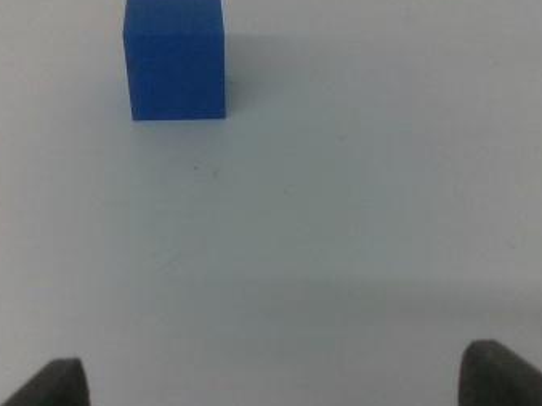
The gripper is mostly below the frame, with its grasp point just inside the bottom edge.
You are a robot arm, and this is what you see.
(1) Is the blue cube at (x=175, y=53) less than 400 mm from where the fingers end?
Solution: yes
